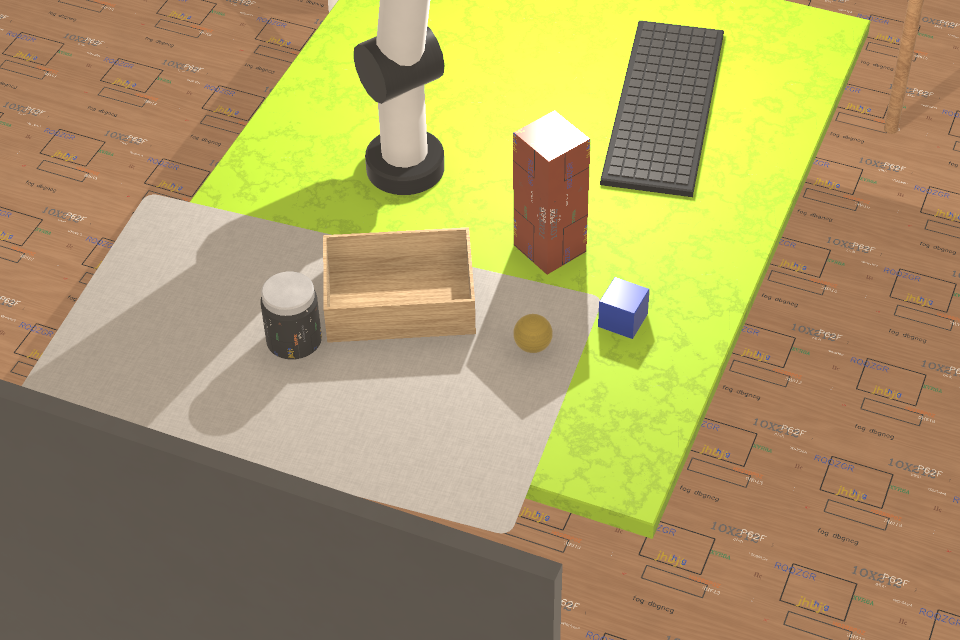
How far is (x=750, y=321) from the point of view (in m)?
3.328

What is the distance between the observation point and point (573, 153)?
93.00 inches

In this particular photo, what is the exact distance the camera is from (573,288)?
247.4 centimetres

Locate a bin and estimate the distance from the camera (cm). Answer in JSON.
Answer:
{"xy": [398, 285], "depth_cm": 247.8}

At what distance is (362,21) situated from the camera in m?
2.859

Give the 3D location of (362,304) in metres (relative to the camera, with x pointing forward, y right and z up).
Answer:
(2.456, -0.155, 0.020)

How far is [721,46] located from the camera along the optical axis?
280.2 cm

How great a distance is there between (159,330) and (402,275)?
1.077 feet

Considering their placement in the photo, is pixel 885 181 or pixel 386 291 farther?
pixel 885 181

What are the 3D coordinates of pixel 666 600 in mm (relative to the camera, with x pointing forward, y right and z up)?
(2933, 293, -441)

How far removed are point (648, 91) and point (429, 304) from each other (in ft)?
1.822

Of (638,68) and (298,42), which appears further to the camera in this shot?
(298,42)

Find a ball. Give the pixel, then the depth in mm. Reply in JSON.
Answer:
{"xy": [533, 333], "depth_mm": 2361}

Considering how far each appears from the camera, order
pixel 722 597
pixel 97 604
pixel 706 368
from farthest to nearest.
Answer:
1. pixel 722 597
2. pixel 706 368
3. pixel 97 604

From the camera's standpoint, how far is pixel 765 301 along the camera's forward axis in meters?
3.361

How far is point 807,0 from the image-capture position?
12.931ft

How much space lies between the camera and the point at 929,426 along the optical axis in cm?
316.0

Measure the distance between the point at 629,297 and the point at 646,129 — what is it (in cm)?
36.1

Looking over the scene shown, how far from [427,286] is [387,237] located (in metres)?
0.084
